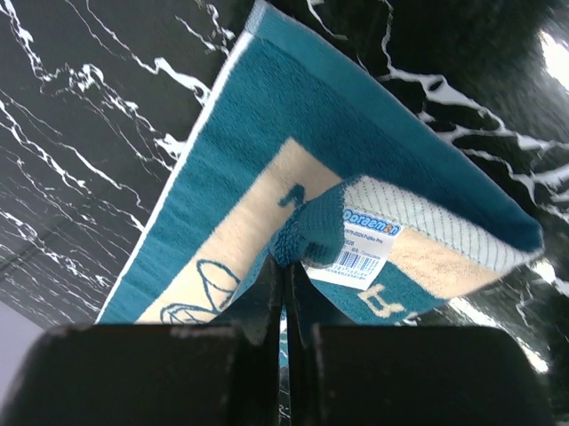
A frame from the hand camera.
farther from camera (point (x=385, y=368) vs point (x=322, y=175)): Point (x=322, y=175).
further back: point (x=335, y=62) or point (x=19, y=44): Point (x=19, y=44).
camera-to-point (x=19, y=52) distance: 247 millimetres.
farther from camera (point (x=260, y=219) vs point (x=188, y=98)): Point (x=260, y=219).
